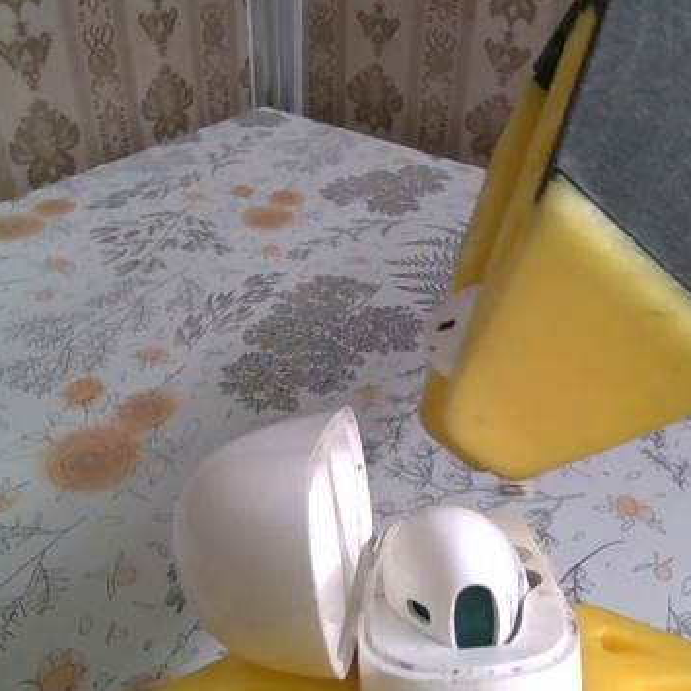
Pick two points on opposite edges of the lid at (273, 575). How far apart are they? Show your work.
Physical size ≈ 2.2 cm
Edge pixels: (273, 425), (273, 666)
Apparent size = 666 - 425 = 241 px
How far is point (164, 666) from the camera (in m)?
0.288
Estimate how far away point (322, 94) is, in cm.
83.5
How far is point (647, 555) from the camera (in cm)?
35.9
